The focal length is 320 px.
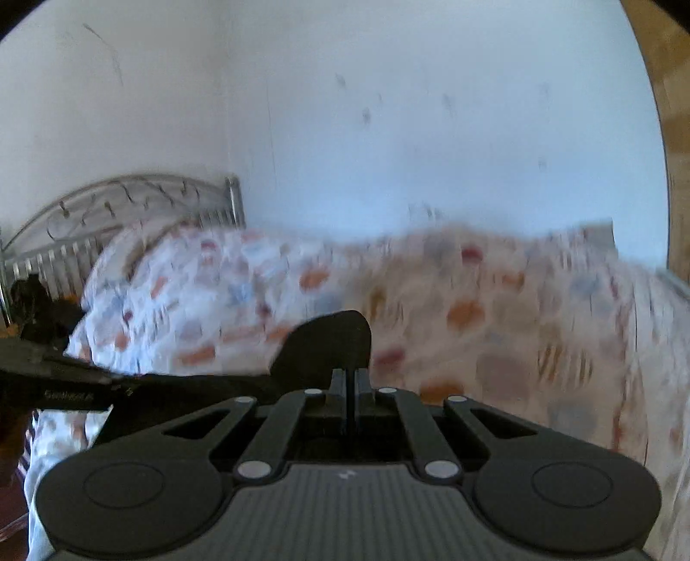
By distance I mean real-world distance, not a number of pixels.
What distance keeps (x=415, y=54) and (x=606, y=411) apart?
153.6 cm

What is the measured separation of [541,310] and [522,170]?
3.174 feet

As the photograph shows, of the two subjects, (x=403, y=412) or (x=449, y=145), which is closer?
(x=403, y=412)

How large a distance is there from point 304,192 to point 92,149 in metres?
1.203

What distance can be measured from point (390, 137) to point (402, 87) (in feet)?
0.847

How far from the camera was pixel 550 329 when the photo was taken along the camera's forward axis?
0.391 m

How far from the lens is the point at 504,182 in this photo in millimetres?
1164

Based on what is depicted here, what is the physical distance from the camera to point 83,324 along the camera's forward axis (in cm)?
64.0

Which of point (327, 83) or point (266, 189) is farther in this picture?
point (266, 189)

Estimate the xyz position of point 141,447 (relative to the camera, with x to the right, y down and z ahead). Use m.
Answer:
(-0.046, 0.034, 0.055)

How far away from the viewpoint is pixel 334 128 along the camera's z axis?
1.459 meters

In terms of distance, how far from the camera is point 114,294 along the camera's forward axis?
70.8cm

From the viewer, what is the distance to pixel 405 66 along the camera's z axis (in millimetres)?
1181

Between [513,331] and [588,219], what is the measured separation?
1.054 meters

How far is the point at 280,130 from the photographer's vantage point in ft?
5.300

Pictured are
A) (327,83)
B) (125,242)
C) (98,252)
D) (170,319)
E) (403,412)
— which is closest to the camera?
(403,412)

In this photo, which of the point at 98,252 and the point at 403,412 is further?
the point at 98,252

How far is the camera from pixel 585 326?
1.220 ft

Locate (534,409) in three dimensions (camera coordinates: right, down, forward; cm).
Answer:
(19.6, 11.6, 28.2)

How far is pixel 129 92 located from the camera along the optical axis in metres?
1.172

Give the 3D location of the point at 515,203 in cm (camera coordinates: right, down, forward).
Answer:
(70.3, -40.0, 116.8)

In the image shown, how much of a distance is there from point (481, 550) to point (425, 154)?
1.467 m

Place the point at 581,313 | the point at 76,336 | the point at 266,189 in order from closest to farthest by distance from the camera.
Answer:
the point at 581,313
the point at 76,336
the point at 266,189
